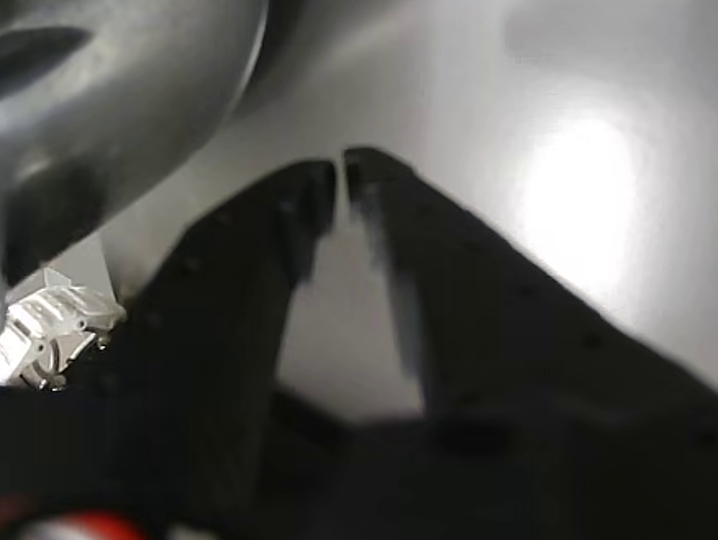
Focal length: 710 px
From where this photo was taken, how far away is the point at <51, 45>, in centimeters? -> Its depth is about 11.0 cm.
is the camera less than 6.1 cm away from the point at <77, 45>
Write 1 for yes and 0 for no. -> 0
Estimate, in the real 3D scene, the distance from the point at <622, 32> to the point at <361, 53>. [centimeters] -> Looks like 6.9 cm.
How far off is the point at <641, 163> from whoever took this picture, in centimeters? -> Somewhere near 14.2 cm.
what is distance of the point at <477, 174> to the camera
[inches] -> That's 6.8 in.
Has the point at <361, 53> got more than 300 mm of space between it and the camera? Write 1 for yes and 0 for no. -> 0
